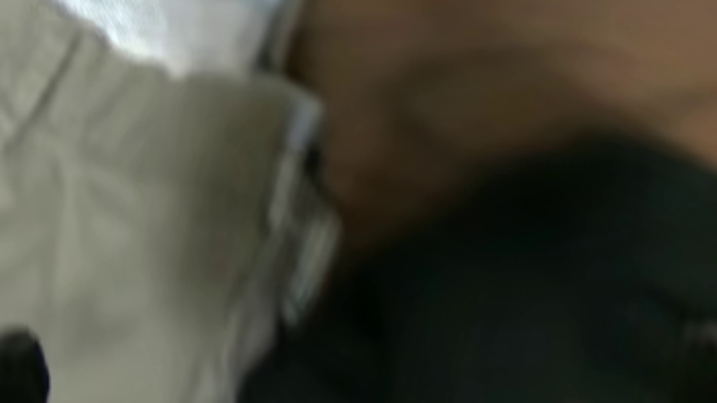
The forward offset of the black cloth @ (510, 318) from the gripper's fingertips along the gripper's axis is 13.4 cm.
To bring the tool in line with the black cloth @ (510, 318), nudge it right.
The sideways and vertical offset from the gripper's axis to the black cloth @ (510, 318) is 6.1 cm to the right and 11.4 cm down.
